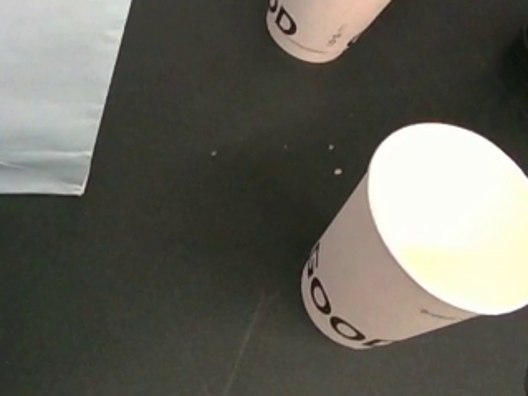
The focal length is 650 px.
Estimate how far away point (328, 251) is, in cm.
31.1
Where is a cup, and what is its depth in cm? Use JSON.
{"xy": [437, 242], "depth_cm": 32.0}
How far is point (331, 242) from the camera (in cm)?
30.9
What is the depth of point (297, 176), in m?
0.40
